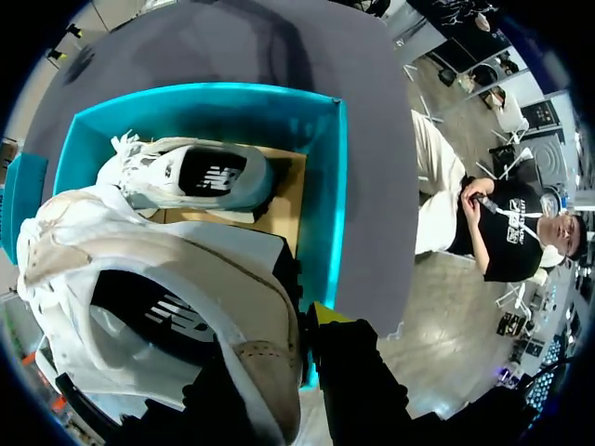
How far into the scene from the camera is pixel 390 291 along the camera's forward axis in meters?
0.33

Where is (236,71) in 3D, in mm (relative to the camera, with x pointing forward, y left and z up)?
(272, 113, 297)

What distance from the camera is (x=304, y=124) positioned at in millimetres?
205

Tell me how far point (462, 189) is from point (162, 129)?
0.99 meters

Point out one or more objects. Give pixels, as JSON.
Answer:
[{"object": "shoe", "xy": [159, 308]}]

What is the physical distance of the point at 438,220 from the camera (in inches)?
23.71

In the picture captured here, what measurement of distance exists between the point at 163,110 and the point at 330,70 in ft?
1.07

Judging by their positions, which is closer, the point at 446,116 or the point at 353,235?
the point at 353,235

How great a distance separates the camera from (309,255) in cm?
22.8

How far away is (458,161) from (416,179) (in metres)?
0.61

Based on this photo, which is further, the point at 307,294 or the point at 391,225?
the point at 391,225

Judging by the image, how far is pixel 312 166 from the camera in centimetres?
24.9

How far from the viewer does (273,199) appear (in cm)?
28.3

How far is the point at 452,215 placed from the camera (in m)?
0.60

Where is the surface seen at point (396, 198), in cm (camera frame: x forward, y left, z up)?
(32.9, -18.6, 5.4)

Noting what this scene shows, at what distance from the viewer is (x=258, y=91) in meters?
0.15

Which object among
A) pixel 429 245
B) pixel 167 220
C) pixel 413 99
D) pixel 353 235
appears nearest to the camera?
pixel 167 220

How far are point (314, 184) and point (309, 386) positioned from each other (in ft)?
0.76
